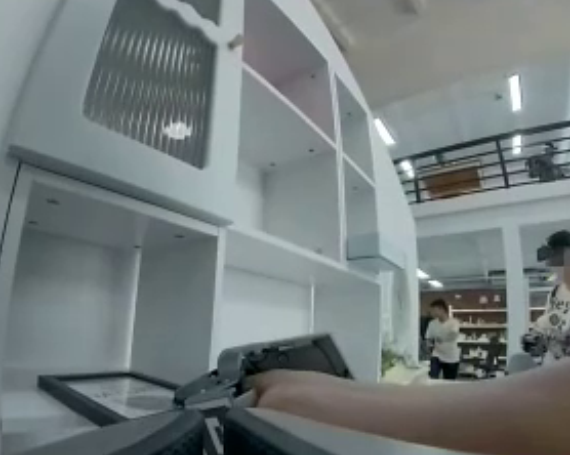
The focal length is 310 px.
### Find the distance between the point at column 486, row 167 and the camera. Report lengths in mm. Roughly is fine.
About 4480 mm.

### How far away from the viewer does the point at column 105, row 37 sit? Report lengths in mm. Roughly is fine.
About 316 mm.

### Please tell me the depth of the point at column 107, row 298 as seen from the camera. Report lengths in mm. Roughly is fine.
About 499 mm.

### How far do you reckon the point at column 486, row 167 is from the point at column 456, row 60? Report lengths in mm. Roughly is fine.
About 1810 mm.

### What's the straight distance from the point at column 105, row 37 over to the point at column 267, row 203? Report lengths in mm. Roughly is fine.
About 661 mm.

